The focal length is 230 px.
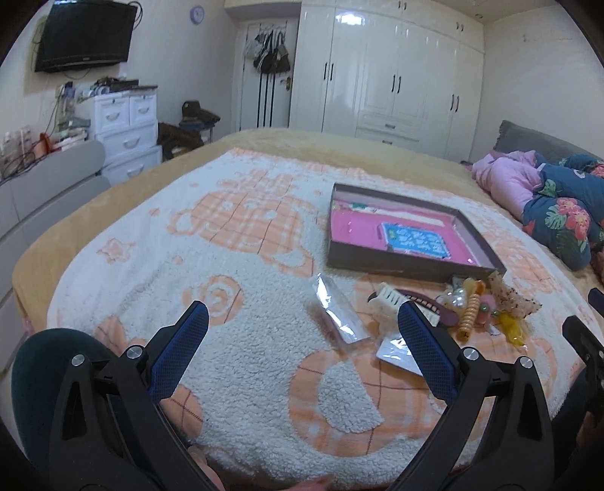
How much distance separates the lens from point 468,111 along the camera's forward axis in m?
2.034

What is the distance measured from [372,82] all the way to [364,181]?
7.694 feet

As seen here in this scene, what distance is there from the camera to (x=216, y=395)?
0.146 m

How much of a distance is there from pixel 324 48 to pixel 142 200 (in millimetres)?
2723

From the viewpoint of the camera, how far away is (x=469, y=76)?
1782 millimetres

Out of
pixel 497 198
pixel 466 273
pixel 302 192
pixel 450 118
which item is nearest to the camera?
pixel 466 273

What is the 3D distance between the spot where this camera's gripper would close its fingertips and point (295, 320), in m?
0.095

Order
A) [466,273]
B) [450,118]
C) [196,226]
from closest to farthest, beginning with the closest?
[466,273] → [196,226] → [450,118]

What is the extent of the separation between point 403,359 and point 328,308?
0.091m

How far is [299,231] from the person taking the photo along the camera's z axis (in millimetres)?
364

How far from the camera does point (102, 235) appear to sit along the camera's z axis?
0.264m

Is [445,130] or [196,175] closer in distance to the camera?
[196,175]

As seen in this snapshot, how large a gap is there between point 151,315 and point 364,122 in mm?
2814

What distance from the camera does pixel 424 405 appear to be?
0.142m

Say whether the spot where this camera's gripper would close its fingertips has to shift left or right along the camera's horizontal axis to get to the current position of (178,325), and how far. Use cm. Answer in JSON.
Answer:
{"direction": "left", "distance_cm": 4.9}

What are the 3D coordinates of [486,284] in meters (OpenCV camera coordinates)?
(0.295, 0.071, 0.280)

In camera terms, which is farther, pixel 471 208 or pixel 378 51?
pixel 378 51

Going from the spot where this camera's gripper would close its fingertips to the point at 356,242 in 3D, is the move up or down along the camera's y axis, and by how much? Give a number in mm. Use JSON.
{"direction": "up", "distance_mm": 32}

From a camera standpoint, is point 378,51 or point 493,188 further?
point 378,51

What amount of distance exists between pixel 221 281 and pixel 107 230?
23.3 cm

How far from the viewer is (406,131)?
7.803ft

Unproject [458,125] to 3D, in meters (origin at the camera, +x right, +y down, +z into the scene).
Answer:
(1.978, -1.449, 2.171)

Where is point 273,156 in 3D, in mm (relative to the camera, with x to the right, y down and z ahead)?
(-97, -288, 755)

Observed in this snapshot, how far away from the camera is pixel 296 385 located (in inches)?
6.38

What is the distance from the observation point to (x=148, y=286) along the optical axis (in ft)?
0.703

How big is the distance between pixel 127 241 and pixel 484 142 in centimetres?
324.9

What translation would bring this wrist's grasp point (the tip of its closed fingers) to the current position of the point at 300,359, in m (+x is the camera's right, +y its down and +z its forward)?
(-0.001, 0.066, 0.050)
